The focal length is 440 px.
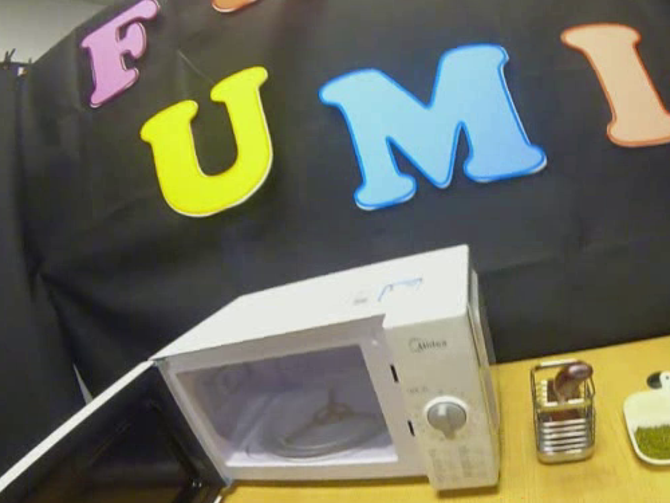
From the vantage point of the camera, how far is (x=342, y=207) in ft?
2.62

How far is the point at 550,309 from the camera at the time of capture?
2.259 feet

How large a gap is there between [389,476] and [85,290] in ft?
3.17

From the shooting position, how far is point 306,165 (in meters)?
0.81

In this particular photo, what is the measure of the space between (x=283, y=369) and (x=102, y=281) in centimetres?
71.6

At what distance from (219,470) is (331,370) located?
23.6 cm

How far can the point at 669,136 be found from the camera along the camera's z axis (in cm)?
57.8

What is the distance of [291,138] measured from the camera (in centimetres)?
81.5

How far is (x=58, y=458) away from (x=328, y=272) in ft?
1.97

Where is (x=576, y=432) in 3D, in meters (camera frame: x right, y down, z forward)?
(0.267, 0.214, 0.378)

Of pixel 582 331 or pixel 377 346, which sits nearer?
pixel 377 346

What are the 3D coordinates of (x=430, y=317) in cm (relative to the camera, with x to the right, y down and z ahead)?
(8.6, 6.6, 37.5)

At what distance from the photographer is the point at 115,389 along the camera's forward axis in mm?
423

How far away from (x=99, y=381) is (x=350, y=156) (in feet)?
3.08

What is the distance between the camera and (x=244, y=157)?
84.2 centimetres

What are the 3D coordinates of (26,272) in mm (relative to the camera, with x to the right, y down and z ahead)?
(-947, 7, 1082)

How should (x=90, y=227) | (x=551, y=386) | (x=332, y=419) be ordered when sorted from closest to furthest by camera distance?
(x=551, y=386) < (x=332, y=419) < (x=90, y=227)

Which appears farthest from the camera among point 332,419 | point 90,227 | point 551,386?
point 90,227

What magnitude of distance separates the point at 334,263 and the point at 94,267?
0.66 meters

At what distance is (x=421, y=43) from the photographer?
2.367 ft

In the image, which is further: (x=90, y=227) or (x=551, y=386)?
(x=90, y=227)

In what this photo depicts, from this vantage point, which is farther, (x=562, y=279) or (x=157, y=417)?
(x=562, y=279)

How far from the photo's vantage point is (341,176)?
79.5 cm
